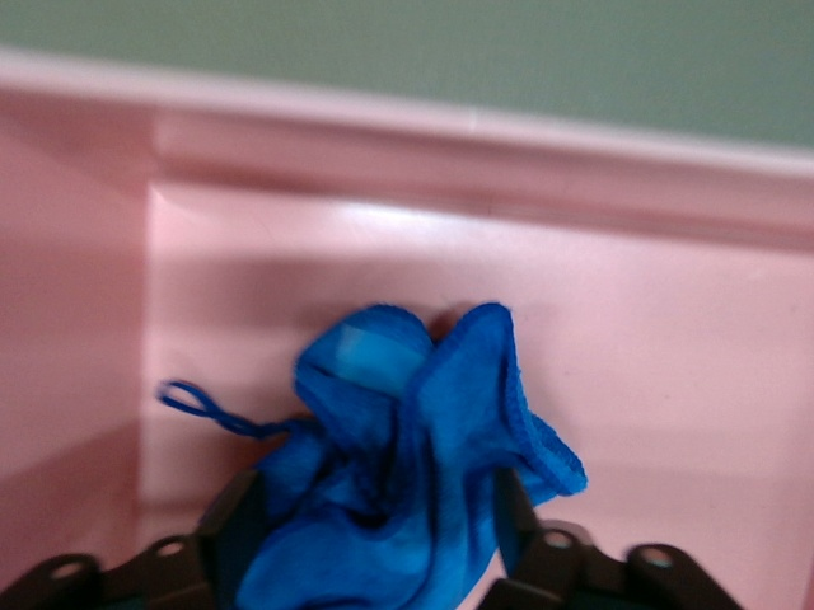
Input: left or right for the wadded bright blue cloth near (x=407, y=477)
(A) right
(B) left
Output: A
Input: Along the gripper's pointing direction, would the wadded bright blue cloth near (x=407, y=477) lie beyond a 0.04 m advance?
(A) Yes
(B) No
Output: B
